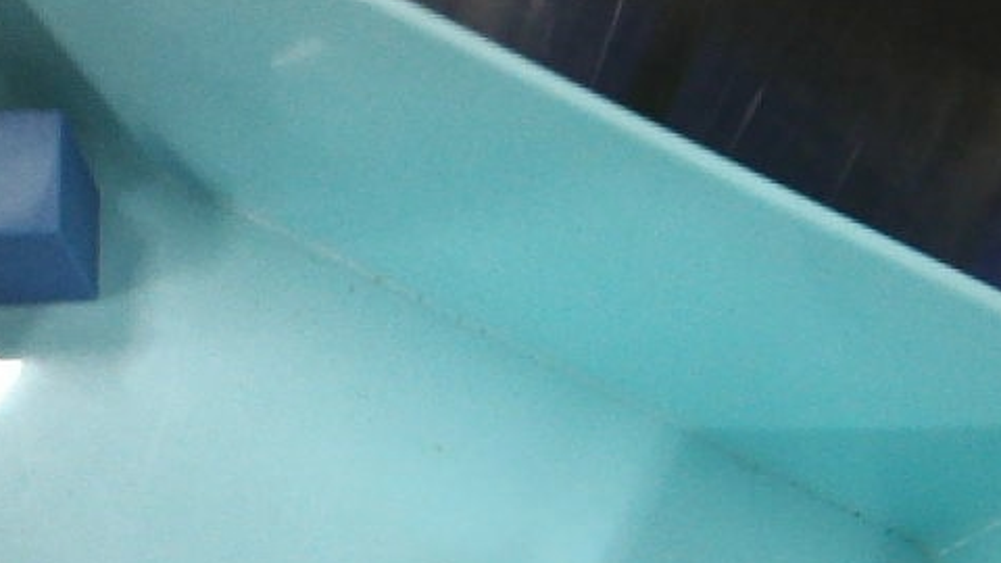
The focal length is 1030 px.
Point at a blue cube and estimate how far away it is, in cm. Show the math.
Pixel: (26, 192)
Edges: (27, 111), (27, 301)
Size in the image = 301 − 111 = 190 px
Actual size ≈ 4.8 cm
Distance from the camera = focal length × actual size / size in the image = 1030 × 4.8 / 190 = 26.0 cm
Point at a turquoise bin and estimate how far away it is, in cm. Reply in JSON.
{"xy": [447, 355], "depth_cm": 29.7}
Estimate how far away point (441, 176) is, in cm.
24.3
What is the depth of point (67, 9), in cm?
24.7
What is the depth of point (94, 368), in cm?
27.4
